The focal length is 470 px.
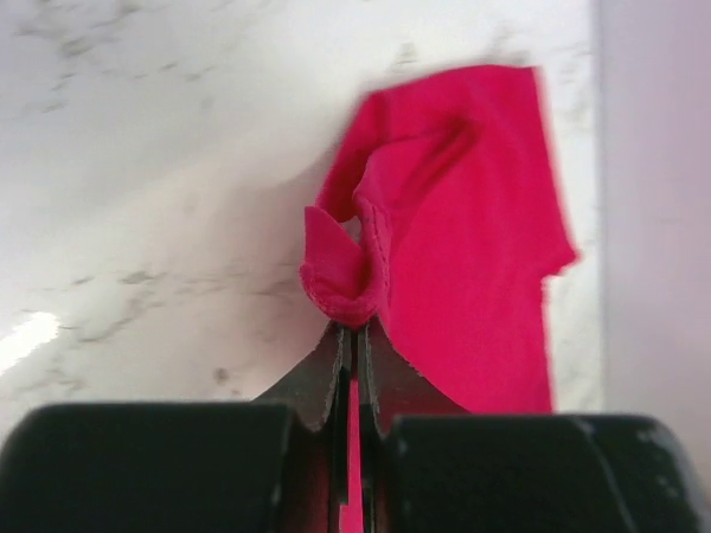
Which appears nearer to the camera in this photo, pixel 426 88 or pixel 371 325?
pixel 371 325

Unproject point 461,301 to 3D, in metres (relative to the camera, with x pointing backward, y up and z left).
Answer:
(-0.363, -0.027, -0.083)

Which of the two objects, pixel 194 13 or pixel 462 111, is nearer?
pixel 194 13

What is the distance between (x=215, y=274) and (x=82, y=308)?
0.195 feet

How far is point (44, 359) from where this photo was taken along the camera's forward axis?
7.52 inches

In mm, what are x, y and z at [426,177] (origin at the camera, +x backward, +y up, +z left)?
(-303, 58, -46)

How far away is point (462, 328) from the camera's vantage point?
37.3 centimetres

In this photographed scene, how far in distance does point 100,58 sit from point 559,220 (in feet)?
1.220

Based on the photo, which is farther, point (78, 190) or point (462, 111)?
point (462, 111)

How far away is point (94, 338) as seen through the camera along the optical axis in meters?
0.202

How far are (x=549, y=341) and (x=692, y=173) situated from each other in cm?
21.7

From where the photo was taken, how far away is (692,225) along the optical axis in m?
0.453

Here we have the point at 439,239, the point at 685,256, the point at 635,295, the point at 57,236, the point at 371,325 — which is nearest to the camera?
the point at 371,325

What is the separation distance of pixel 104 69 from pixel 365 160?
13.7cm

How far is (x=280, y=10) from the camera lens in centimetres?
21.8

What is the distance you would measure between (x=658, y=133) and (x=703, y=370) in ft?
1.007

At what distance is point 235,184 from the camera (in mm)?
226

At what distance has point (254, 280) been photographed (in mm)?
247

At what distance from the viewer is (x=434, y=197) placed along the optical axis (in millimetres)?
312

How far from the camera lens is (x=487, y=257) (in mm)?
368

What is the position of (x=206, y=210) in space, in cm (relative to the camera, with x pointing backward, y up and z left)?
(-22.0, 2.7, 7.0)

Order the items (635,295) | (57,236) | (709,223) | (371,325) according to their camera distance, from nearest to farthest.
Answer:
(371,325), (57,236), (709,223), (635,295)

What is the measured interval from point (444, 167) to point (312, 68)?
0.116 meters
